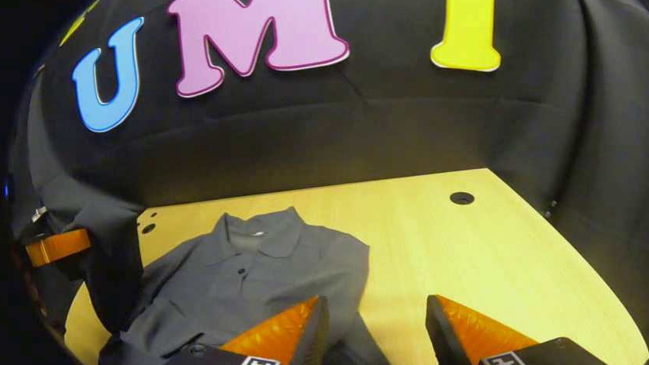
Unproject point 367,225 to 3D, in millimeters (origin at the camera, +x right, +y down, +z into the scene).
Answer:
(79, 91, 456)

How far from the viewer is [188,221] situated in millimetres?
593

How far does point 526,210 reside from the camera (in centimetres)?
36.7

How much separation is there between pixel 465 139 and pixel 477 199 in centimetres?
17.0

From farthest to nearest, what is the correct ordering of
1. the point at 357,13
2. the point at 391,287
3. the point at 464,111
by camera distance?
the point at 464,111 > the point at 357,13 > the point at 391,287

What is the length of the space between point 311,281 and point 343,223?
21.2 cm

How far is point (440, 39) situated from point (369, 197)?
1.339ft

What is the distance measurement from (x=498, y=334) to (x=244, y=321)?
0.946 feet

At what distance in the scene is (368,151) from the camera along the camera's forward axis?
547 mm

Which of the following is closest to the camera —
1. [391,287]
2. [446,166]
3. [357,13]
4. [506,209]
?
[391,287]

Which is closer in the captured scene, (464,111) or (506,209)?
(506,209)

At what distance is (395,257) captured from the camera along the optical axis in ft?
1.171

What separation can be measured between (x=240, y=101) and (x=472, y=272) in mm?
536

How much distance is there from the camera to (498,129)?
1.574 ft

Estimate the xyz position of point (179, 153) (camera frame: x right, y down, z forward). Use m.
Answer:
(-0.371, -0.087, 0.550)

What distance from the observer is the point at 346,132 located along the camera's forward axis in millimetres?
516

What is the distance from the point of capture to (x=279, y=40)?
15.01 inches

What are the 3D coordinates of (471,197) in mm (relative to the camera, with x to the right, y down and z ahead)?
(308, 35, 457)

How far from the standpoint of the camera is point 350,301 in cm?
26.0

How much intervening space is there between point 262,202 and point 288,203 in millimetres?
74

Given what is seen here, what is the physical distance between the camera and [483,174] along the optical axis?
53.5 centimetres

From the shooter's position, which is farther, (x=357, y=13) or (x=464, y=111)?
(x=464, y=111)

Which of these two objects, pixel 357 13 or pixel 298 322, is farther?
pixel 357 13
